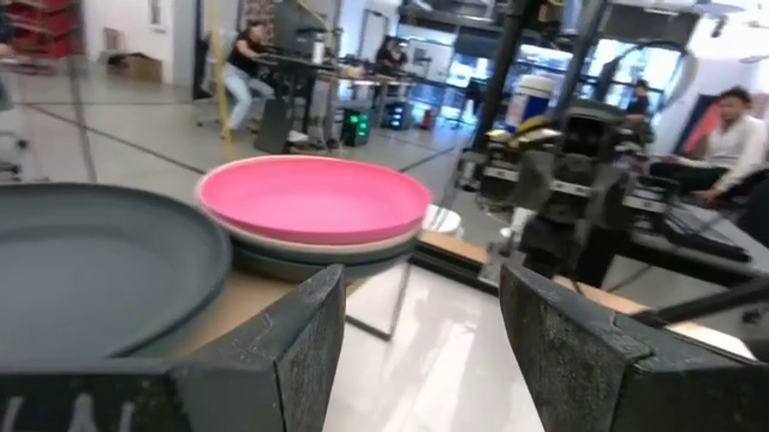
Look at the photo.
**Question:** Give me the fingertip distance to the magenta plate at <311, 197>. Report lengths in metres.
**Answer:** 0.296 metres.

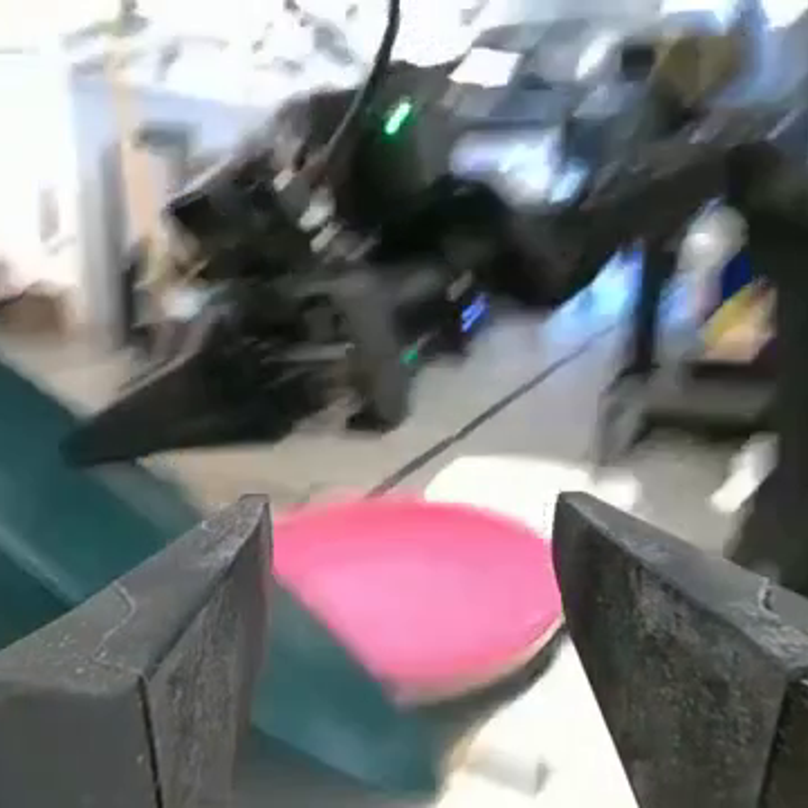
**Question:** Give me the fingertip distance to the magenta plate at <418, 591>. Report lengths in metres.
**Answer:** 0.332 metres.

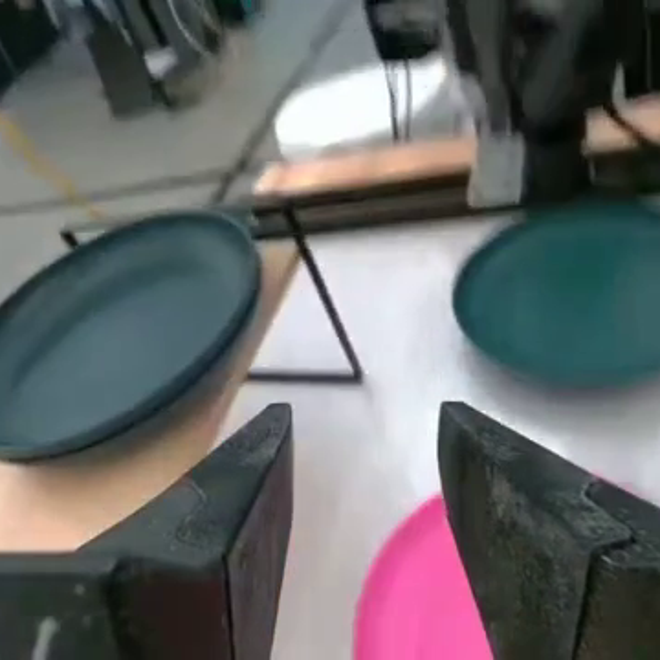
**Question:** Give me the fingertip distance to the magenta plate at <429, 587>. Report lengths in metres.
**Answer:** 0.285 metres.

